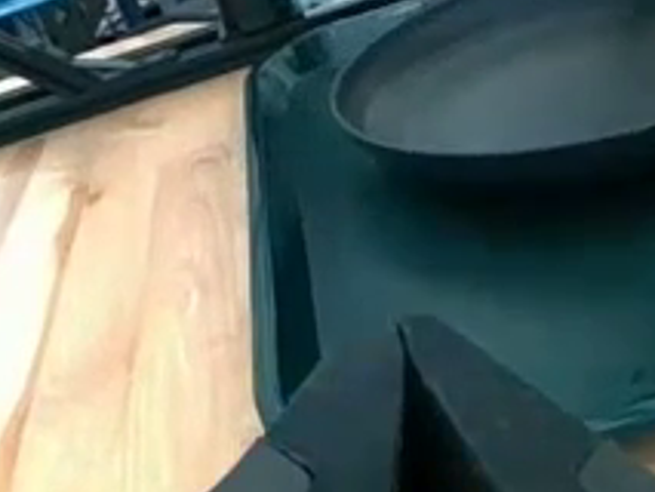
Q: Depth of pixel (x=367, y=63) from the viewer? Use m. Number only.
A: 0.546
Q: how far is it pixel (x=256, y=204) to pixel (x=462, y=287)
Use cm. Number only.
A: 11.0
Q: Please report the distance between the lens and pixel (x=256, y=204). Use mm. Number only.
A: 447
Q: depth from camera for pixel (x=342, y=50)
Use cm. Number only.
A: 62.3
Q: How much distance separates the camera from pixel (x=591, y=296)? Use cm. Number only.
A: 35.7
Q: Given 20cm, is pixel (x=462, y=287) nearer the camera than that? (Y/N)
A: N
